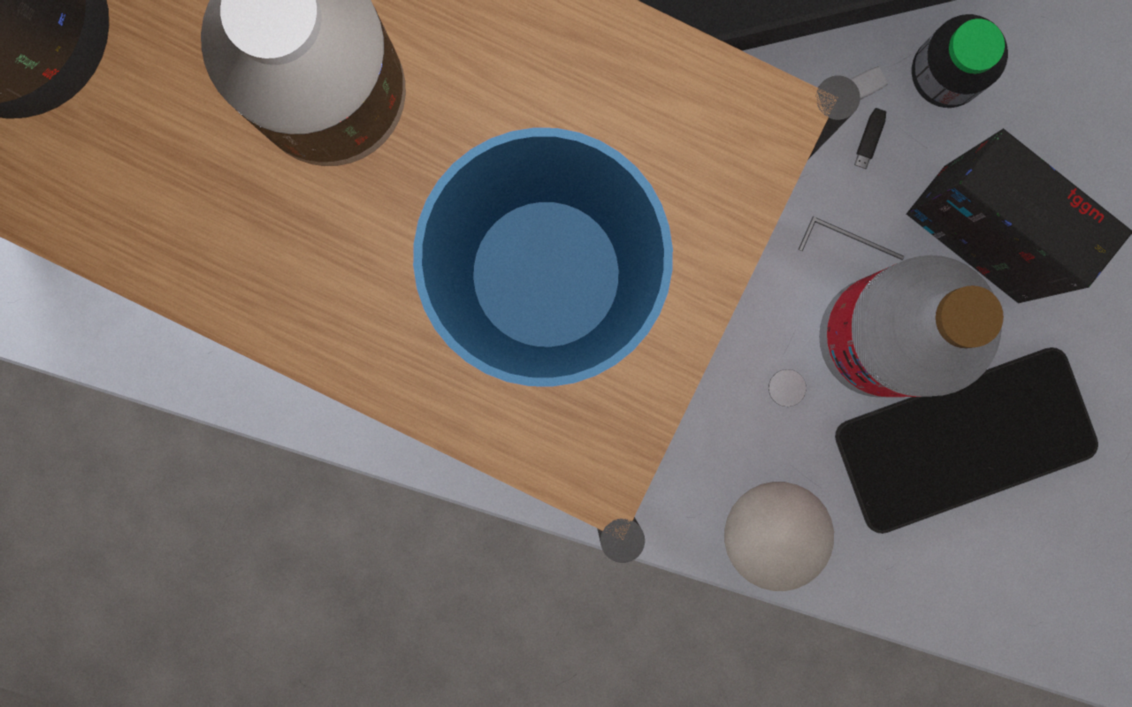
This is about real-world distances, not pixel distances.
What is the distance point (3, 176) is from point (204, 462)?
1241mm

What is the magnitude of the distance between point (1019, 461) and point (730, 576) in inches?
7.61

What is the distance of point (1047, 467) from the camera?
1298 mm

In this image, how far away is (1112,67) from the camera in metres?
1.31

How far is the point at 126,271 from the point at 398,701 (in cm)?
127.2

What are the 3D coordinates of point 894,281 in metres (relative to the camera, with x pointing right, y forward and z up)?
(0.174, 1.109, 0.038)

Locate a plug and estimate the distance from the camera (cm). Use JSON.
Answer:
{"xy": [870, 138], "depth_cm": 130.5}

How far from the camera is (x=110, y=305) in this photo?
1310 mm

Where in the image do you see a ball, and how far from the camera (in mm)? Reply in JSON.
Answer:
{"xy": [779, 535], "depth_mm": 1239}

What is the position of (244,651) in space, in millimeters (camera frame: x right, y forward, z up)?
(-313, 2031, -290)

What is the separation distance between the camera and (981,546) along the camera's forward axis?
130.5 centimetres

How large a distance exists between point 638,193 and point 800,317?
60.0cm

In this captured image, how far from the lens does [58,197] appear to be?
2.671 ft

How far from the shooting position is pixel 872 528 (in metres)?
1.30

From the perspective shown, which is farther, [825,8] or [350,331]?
[825,8]

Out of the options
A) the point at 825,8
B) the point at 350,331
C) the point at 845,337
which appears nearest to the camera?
the point at 350,331

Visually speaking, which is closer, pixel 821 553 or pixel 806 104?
pixel 806 104

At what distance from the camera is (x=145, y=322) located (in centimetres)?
131.0

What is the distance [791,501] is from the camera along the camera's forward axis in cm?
124.9
